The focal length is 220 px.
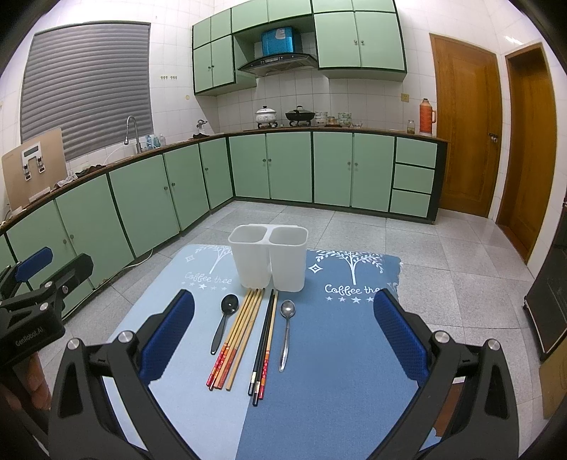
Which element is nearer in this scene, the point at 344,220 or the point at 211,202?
the point at 344,220

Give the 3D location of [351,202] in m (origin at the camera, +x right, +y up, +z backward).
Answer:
(0.619, 0.273, -1.947)

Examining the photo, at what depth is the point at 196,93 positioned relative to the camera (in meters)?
2.12

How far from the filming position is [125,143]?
132.3cm

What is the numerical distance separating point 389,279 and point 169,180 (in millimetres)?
1690

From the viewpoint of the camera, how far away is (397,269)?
525 millimetres

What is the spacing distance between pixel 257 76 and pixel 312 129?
1213 mm

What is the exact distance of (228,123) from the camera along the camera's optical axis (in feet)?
8.62

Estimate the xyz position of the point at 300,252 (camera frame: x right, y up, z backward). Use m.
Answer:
(0.030, -0.039, -0.398)

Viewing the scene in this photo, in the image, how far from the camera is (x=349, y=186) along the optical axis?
187.8cm

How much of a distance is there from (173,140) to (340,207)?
1.96 m

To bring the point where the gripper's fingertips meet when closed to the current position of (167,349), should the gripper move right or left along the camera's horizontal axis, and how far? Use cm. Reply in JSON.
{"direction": "left", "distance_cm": 5.3}

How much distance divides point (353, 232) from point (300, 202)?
691mm

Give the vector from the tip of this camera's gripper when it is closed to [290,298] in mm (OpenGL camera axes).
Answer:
(11, -102, -307)

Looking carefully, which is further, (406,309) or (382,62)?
(382,62)

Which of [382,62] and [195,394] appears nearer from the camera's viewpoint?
[195,394]

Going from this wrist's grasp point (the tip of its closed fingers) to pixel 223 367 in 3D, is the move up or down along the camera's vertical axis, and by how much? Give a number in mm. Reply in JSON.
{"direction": "down", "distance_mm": 183}

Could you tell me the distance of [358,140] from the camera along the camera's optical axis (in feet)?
5.41

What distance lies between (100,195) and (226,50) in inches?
77.53

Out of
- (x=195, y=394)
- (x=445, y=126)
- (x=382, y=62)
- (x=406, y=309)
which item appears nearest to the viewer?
(x=195, y=394)

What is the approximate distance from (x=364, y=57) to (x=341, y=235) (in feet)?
5.18

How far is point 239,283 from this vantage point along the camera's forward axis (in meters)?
0.48

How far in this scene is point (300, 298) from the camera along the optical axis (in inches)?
17.04

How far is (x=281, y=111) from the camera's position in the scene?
7.498 feet

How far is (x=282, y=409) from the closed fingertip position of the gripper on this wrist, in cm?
23.9

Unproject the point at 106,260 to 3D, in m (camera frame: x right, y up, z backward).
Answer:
(-1.254, -0.203, -1.146)

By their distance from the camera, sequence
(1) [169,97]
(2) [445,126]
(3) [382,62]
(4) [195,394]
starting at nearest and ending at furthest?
(4) [195,394] → (3) [382,62] → (2) [445,126] → (1) [169,97]
